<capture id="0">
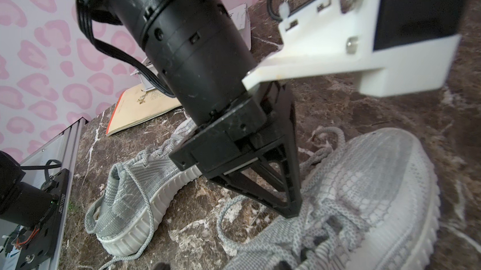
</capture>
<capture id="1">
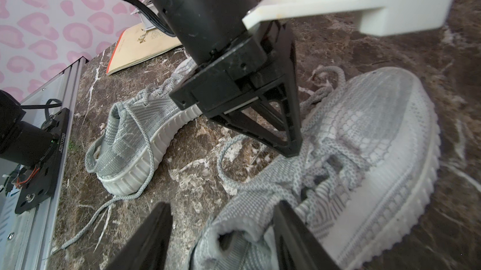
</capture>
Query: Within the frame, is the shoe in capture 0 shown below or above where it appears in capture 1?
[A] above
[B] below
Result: [B]
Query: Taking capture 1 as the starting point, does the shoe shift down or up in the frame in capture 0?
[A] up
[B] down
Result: [B]
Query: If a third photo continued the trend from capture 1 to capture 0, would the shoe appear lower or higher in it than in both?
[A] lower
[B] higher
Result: [A]
